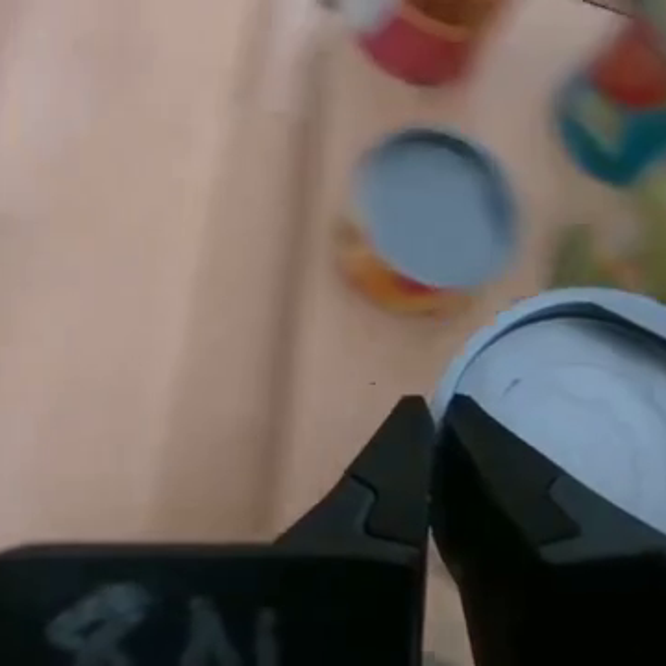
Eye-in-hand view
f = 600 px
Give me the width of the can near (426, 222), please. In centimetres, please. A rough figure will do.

~6 centimeters.

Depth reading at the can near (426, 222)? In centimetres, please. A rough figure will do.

~21 centimeters.

